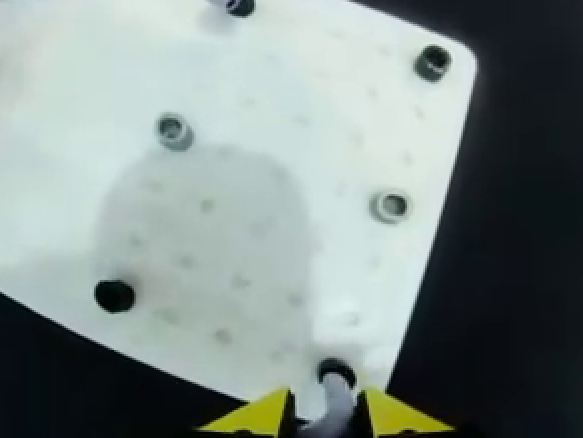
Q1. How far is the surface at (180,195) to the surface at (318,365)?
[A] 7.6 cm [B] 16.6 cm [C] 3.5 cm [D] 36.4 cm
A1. [A] 7.6 cm

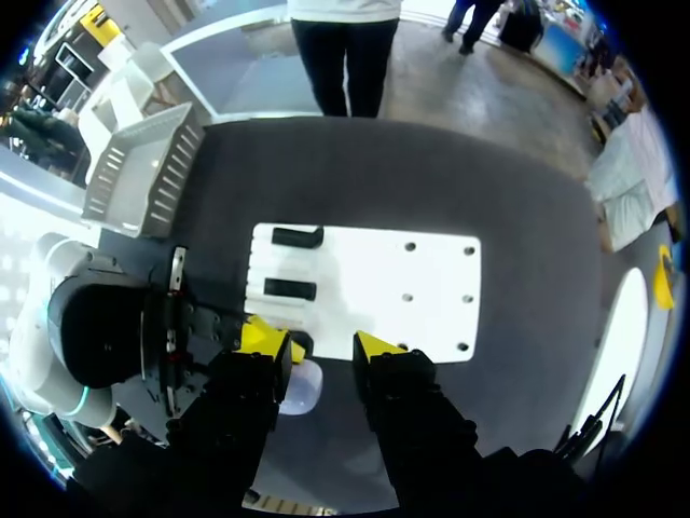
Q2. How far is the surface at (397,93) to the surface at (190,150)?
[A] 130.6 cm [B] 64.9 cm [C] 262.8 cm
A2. [A] 130.6 cm

